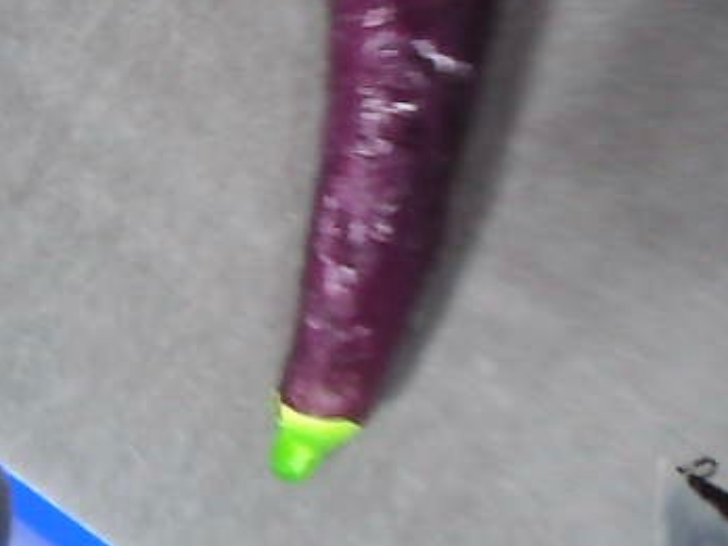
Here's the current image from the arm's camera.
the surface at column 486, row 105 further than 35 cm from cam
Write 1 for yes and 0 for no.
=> 0
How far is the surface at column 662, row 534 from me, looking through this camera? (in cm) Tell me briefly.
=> 25.9 cm, roughly.
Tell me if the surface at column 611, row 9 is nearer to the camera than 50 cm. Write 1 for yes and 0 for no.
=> 1
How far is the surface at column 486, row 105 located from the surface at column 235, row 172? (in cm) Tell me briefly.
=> Looks like 7.2 cm.
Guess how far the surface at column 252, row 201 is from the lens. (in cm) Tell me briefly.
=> Close to 26.9 cm.
